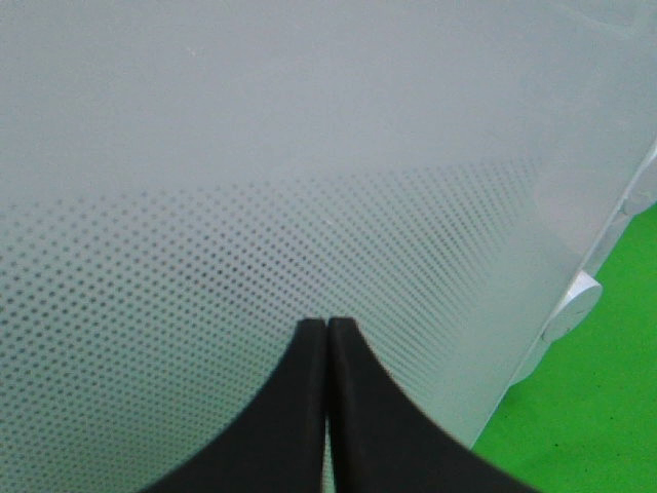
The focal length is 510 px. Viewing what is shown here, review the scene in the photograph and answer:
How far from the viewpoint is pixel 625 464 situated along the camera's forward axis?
0.308 meters

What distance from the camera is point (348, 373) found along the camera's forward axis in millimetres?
91

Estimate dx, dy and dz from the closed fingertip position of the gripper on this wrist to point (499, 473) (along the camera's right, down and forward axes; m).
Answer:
(0.021, -0.002, -0.059)

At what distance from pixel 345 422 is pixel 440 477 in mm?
20

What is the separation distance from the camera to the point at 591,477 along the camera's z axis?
0.299m

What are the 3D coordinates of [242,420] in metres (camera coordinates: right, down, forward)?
(-0.013, 0.029, 0.076)

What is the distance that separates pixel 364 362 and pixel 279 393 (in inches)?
0.73

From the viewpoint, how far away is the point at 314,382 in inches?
3.49

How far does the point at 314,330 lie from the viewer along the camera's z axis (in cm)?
10.9

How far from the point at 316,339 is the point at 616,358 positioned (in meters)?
0.355

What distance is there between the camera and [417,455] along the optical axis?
66 mm

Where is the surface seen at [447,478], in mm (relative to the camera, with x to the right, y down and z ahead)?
(14, 30, 61)

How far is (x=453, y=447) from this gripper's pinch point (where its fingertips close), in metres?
0.055

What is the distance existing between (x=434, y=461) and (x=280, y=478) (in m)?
0.020

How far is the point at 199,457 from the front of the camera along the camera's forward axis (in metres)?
0.066

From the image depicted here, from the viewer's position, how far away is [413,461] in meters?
0.065

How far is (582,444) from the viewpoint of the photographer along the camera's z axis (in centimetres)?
31.7

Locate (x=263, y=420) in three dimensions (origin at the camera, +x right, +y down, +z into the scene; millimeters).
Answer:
(-9, 29, 76)
